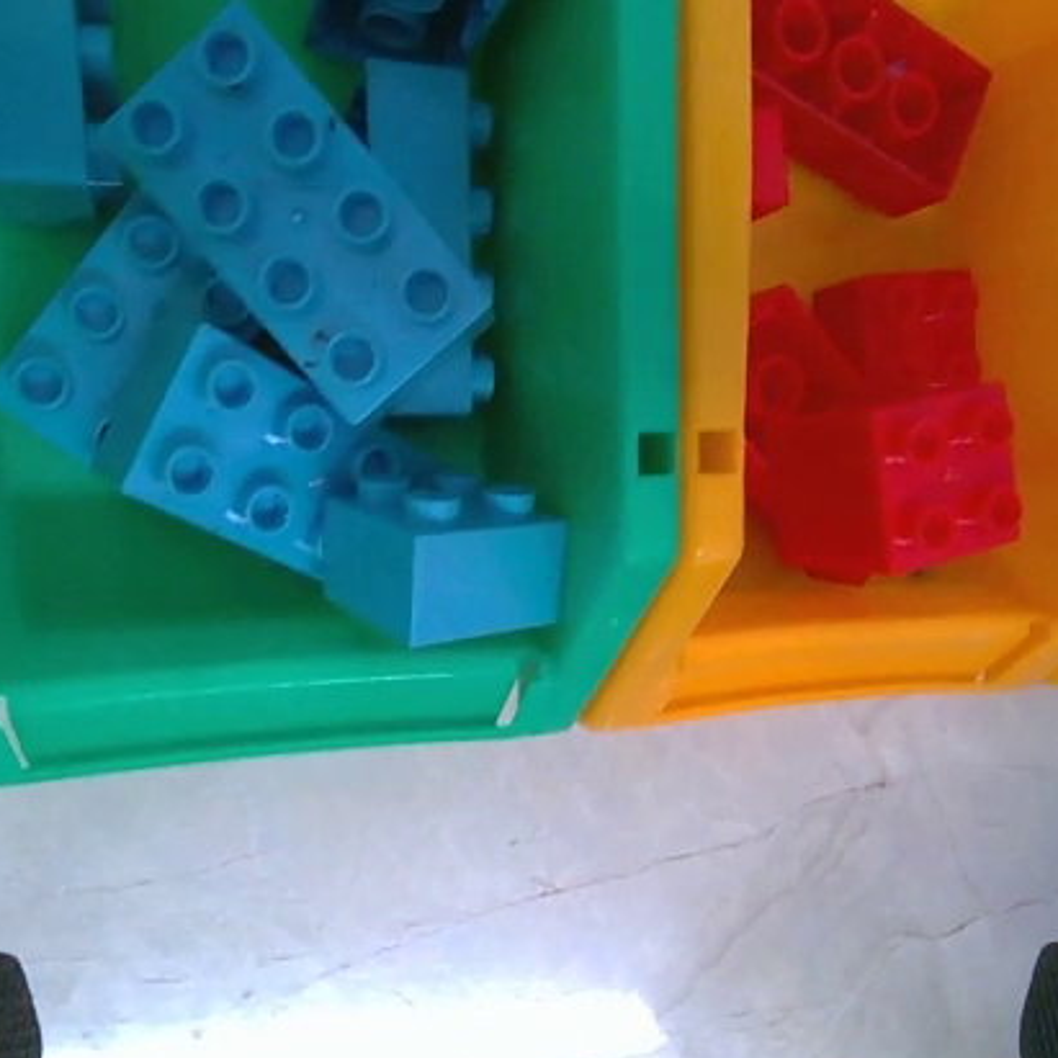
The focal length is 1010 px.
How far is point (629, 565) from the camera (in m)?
0.162
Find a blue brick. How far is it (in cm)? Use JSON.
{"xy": [34, 75], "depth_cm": 16.5}
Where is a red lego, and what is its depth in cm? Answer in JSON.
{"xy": [773, 173], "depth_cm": 20.6}
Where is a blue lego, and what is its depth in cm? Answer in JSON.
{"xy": [281, 199], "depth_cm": 16.4}
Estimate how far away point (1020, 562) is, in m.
0.237
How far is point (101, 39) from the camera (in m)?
0.173
